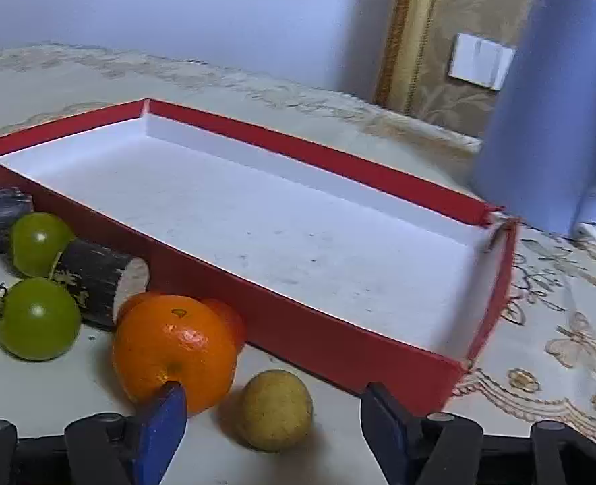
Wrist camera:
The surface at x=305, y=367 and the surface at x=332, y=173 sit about 19.9 centimeters from each other.
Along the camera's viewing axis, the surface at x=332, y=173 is 37.6 centimeters out.
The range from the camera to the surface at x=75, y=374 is 17.9 centimeters.
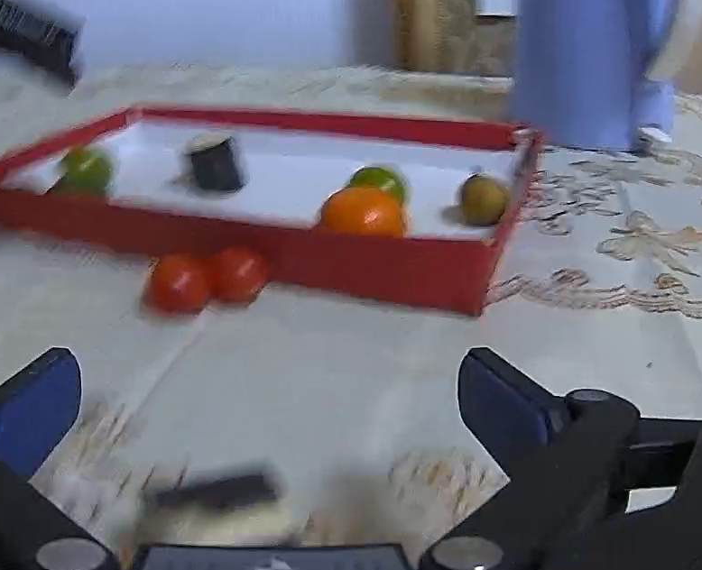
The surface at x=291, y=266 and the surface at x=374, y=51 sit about 89.8 centimeters from each other.
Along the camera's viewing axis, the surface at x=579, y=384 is 23.5 centimeters out.
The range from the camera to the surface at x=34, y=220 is 34.9 centimeters.
